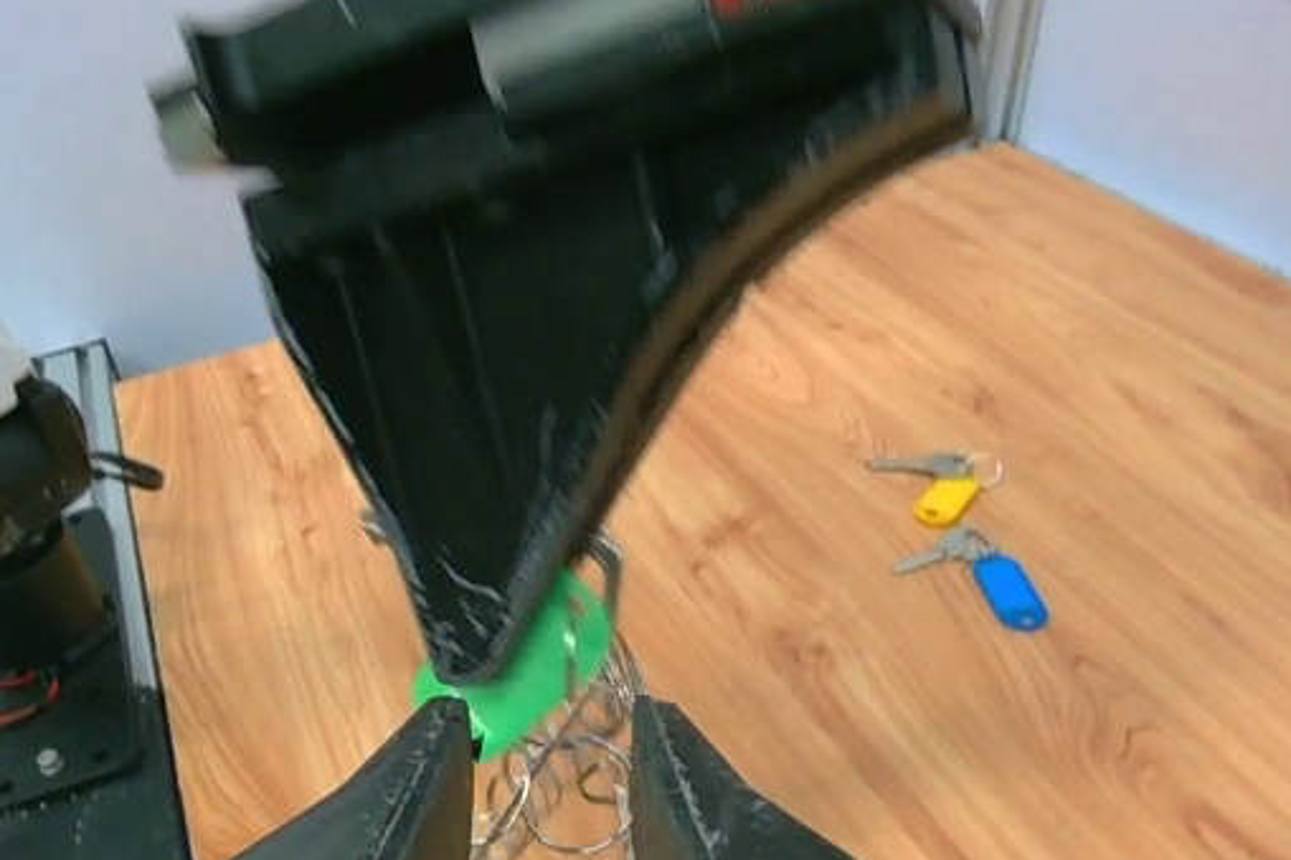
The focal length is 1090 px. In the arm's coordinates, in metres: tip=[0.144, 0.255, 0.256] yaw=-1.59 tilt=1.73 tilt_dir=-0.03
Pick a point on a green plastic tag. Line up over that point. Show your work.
Green plastic tag: at (511, 701)
Going straight down, the gripper lands: below the picture
Gap right in the picture: about -0.005 m
Gap up in the picture: about 0.030 m
Picture right, in the arm's axes = (cos(yaw), sin(yaw)) = (cos(-1.59), sin(-1.59)) = (-0.019, -1.000)
Picture up, in the arm's axes = (-sin(yaw), cos(yaw)) = (1.000, -0.019)
Move = gap right * picture right + gap up * picture up = -0.005 * (-0.019, -1.000) + 0.030 * (1.000, -0.019) = (0.030, 0.004) m
Target = tip + move = (0.144, 0.255) + (0.030, 0.004) = (0.174, 0.259) m
Length of the move = sqrt(0.030^2 + 0.004^2) = 0.030 m
Lined up to begin with (within 0.02 m)? 0.030 >= 0.02, so no
